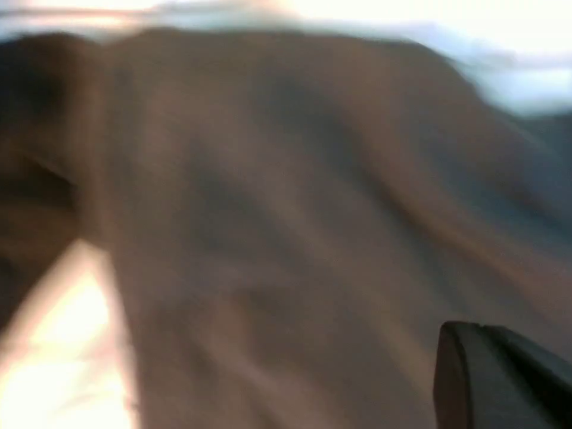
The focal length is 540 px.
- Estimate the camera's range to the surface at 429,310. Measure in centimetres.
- The surface at 429,310 sits about 22.0 cm away.
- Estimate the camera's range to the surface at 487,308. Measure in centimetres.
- 23.3 cm or so.
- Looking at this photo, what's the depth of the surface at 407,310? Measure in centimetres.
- Close to 21.7 cm.
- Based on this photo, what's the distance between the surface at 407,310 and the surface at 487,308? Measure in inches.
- I'd say 1.6 in.
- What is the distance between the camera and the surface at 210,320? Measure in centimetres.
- Approximately 20.1 cm.
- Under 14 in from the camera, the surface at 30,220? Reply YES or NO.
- YES
